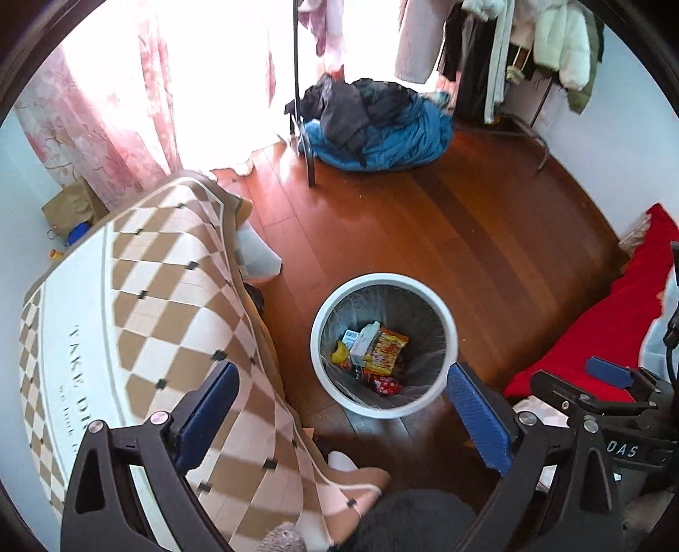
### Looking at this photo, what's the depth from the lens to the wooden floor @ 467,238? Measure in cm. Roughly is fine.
Around 82 centimeters

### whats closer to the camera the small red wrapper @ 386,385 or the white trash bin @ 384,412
The white trash bin

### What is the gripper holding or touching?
Nothing that can be seen.

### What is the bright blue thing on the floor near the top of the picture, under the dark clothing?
It is a crumpled pile of blue fabric.

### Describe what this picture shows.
A room with a wooden floor is seen from above, with a lined bin holding some trash, a table with a checked cover, clothes on a rack, and black gripper arms in the foreground.

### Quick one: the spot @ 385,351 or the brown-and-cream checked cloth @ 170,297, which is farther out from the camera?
The spot @ 385,351

